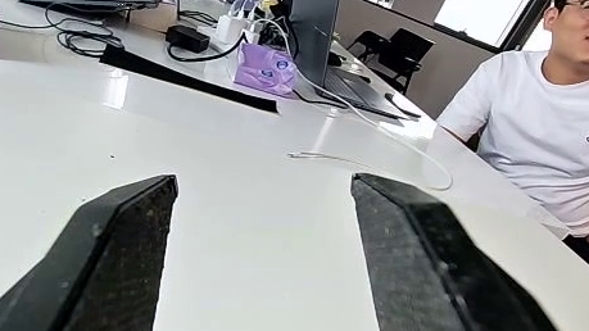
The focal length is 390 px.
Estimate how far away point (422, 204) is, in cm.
7.3
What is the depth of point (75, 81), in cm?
48.5
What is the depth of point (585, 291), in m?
0.498
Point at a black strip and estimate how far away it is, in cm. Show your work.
Location: (117, 57)
Edges: (104, 53), (276, 105)
Size in pixels = √((276 − 104)² + (105 − 53)²) = 180 px
Physical size ≈ 28.8 cm
Distance = focal length × physical size / size in pixels = 390 × 28.8 / 180 = 62.4 cm
